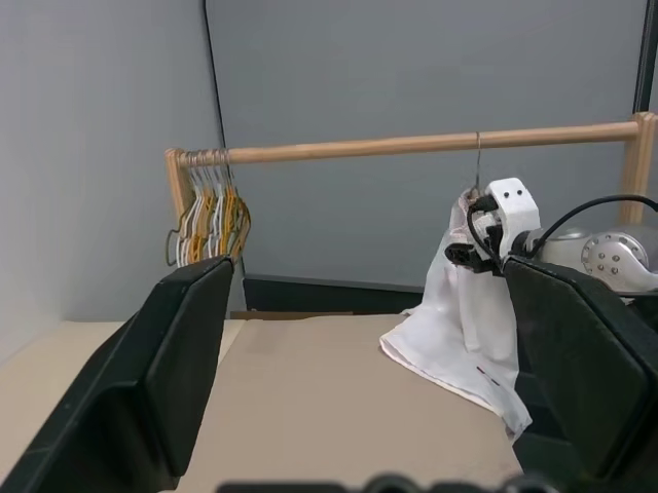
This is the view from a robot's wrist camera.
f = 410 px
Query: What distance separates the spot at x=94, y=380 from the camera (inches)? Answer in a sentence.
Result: The spot at x=94, y=380 appears at a camera distance of 2.4 in.
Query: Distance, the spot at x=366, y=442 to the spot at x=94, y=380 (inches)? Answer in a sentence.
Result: The spot at x=366, y=442 and the spot at x=94, y=380 sit about 17.8 in from each other.
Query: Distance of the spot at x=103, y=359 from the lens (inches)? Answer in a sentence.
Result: The range from the camera to the spot at x=103, y=359 is 2.5 in.
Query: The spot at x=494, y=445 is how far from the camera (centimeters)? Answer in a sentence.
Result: In this image, the depth of the spot at x=494, y=445 is roughly 43.6 cm.
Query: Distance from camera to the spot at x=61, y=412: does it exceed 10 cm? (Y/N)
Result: N
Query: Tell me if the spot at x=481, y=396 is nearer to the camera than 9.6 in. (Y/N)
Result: N
